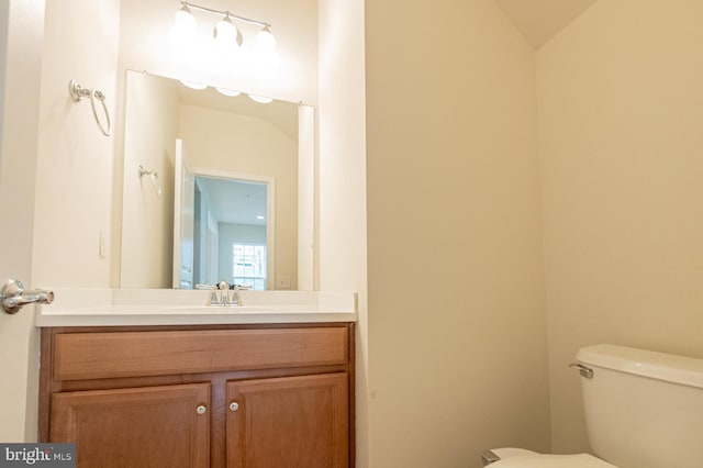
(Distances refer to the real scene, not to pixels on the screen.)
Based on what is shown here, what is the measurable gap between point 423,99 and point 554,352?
123cm

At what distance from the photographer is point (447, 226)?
4.89 feet

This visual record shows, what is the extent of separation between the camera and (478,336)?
1.51 metres

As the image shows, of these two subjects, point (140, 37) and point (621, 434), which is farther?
point (140, 37)

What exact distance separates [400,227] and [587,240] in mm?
792

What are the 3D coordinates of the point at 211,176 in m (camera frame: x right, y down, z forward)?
(-0.68, -0.28, 1.81)

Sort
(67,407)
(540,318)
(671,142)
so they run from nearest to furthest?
1. (67,407)
2. (671,142)
3. (540,318)

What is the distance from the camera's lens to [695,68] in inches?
47.0

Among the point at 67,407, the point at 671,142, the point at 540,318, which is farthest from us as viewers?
the point at 540,318

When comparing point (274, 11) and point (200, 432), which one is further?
point (274, 11)

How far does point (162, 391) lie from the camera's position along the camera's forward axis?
114 centimetres

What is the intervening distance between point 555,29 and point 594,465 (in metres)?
1.71

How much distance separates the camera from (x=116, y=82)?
5.48ft

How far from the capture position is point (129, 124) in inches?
65.5

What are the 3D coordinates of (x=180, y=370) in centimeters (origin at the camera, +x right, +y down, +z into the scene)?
(-53, 43, 116)

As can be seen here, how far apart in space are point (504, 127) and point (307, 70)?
106 centimetres

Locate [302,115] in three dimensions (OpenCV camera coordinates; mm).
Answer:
(-260, -627, 1986)

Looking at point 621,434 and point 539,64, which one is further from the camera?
point 539,64

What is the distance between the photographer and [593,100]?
4.98 feet

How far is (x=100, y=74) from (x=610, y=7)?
6.69 feet

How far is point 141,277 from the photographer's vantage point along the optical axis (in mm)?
1611

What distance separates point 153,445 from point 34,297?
730 mm

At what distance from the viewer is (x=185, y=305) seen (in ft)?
5.41
